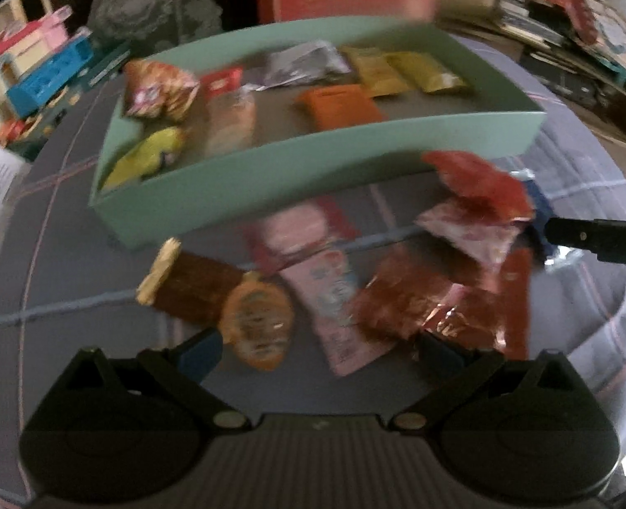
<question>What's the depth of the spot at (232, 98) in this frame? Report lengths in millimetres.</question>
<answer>238</answer>
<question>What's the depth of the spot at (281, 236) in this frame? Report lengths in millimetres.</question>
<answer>193</answer>
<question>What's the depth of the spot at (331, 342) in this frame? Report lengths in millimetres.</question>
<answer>164</answer>
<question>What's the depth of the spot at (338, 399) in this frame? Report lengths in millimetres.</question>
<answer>154</answer>
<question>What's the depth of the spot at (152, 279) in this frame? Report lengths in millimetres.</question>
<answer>183</answer>
